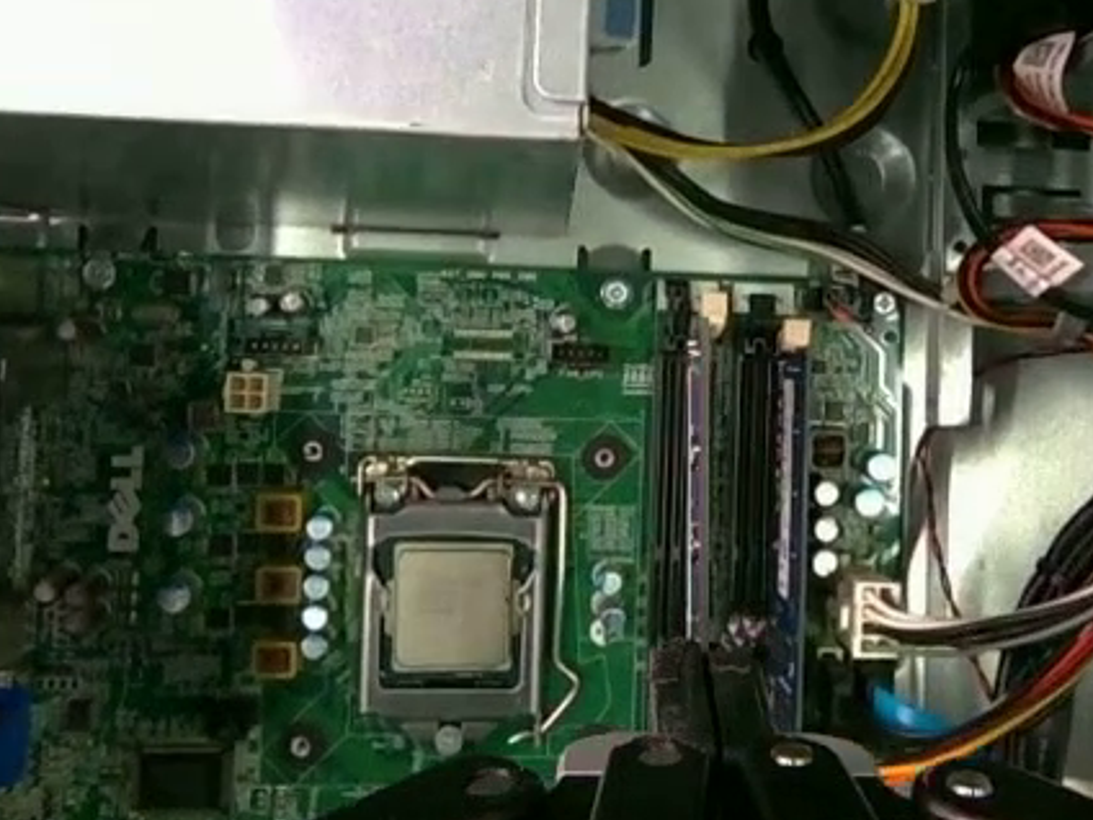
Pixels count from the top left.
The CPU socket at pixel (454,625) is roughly 5 cm across.
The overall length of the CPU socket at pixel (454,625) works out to 7 cm.
